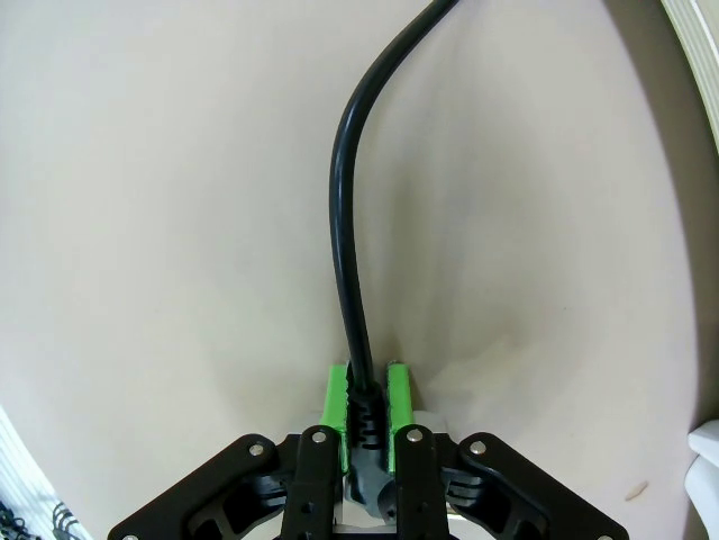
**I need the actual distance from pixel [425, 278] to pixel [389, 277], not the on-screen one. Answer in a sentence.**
I'd say 0.5 inches.

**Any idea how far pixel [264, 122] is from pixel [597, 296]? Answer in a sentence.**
It comes to 5.7 inches.

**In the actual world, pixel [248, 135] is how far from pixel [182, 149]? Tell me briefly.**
Straight line: 1.1 inches.

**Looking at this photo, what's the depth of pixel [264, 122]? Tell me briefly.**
Estimated at 5.5 inches.

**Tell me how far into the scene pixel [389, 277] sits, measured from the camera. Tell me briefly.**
Estimated at 5.9 inches.

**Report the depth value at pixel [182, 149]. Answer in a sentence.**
The depth is 5.6 inches.

